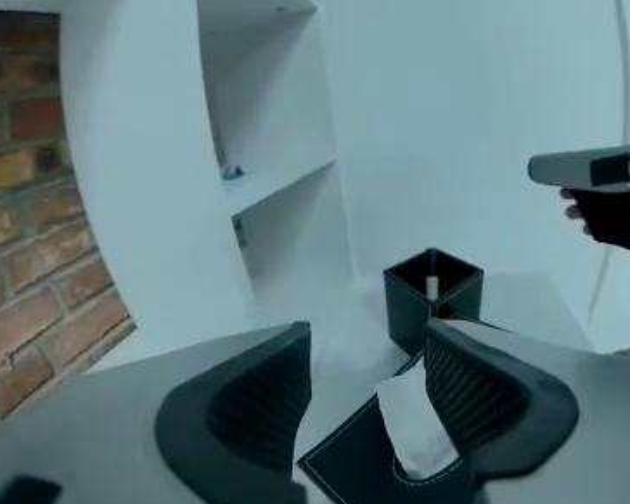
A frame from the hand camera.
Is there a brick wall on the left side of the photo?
Yes, there is
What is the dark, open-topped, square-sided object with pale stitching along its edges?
It is a black holder, like a pen cup.
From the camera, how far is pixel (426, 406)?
About 6.4 in
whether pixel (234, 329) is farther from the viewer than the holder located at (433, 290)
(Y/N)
N
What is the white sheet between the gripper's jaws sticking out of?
A black tissue box
